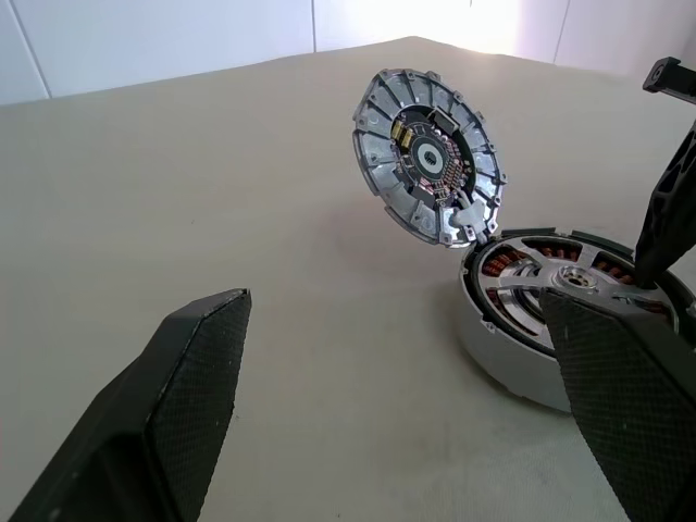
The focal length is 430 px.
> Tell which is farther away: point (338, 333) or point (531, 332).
From the camera's viewpoint, the farther of point (338, 333) and point (531, 332) is point (338, 333).
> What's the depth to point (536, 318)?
The depth of point (536, 318) is 169 mm.
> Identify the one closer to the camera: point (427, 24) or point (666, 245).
Looking at point (427, 24) and point (666, 245), what sits nearer the lens is point (666, 245).
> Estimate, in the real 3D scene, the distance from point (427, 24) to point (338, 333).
Measured point to point, point (427, 24) and point (338, 333) are 859 mm apart.
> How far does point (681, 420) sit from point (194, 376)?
Point (681, 420) lies at a distance from point (194, 376) of about 74 mm.
